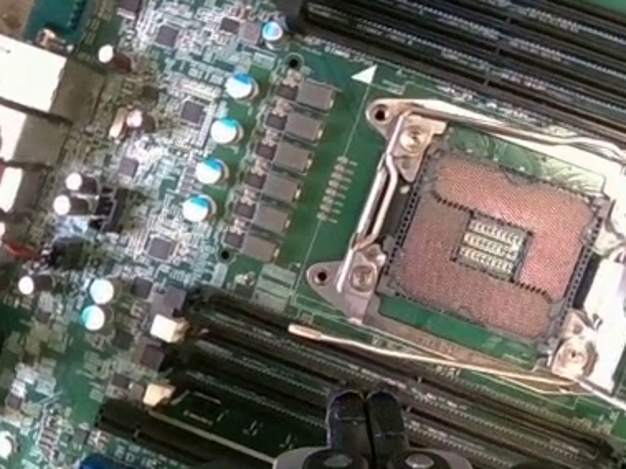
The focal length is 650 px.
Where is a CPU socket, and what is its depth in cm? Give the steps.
Position in the image: (521, 235)
Edge pixels: (449, 355), (533, 131)
Apparent size = √((533 − 449)² + (355 − 131)²) = 239 px
True size ≈ 7.5 cm
Depth = focal length × true size / apparent size = 650 × 7.5 / 239 = 20.4 cm
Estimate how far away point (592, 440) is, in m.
0.199
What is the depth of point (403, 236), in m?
0.206
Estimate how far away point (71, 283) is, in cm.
21.9
